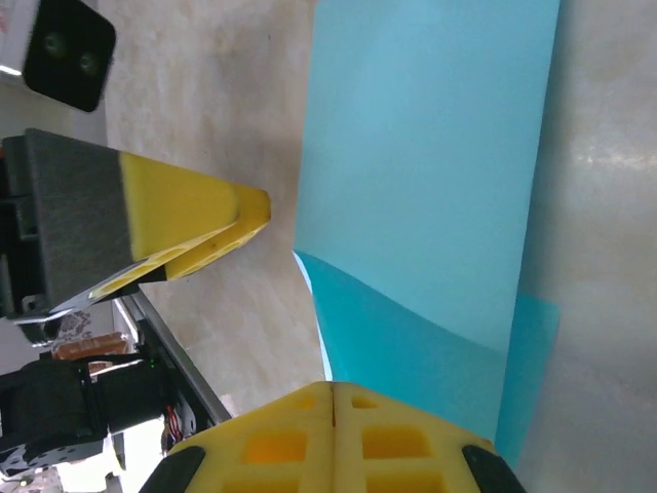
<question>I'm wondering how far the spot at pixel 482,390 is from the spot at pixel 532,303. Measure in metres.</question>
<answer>0.029</answer>
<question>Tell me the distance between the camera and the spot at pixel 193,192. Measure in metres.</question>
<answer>0.138</answer>
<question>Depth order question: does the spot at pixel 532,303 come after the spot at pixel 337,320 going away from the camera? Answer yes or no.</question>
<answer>No.</answer>
